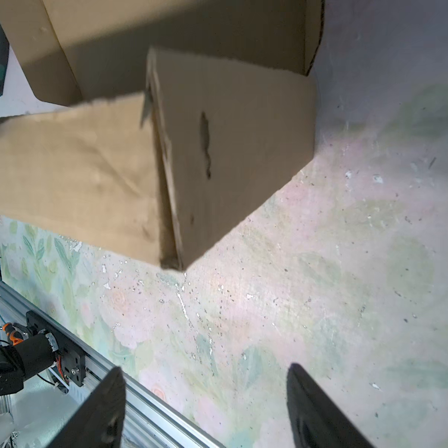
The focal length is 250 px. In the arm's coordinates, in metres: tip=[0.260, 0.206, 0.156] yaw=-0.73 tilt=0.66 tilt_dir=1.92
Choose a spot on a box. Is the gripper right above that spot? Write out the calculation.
Box: pixel (140, 171)
Where the gripper would land: (299, 270)
Gap right in the image ~ -0.003 m
Gap up in the image ~ 0.069 m
Image right, in the arm's axes = (cos(yaw), sin(yaw)) = (cos(-0.73), sin(-0.73)) = (0.745, -0.667)
Image up, in the arm's axes = (-sin(yaw), cos(yaw)) = (0.667, 0.745)
Move = gap right * image right + gap up * image up = -0.003 * (0.745, -0.667) + 0.069 * (0.667, 0.745) = (0.044, 0.053) m
Target = tip + move = (0.260, 0.206) + (0.044, 0.053) = (0.304, 0.259) m
Distance to move = sqrt(0.044**2 + 0.053**2) = 0.069 m
Lined up (within 0.02 m)? 0.069 >= 0.02, so no
